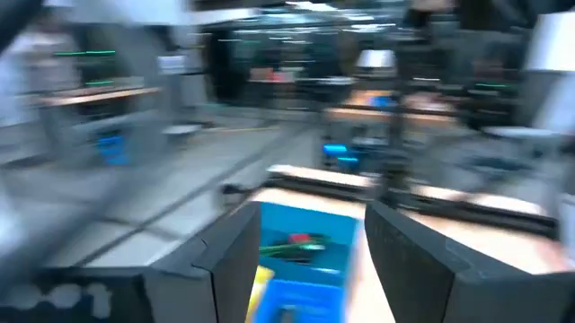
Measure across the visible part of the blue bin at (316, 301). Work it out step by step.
Physical size ≈ 12.2 cm
Edge pixels: (261, 301), (344, 301)
Apparent size = 344 - 261 = 83 px
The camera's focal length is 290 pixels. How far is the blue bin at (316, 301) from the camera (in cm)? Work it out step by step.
Depth = focal length · physical size / apparent size = 290 · 12.2 / 83 = 42.6 cm
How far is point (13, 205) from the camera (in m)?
2.562
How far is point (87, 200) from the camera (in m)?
2.675
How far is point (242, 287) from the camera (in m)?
0.080
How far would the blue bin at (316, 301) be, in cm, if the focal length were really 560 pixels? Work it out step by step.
Depth = focal length · physical size / apparent size = 560 · 12.2 / 83 = 82.3 cm
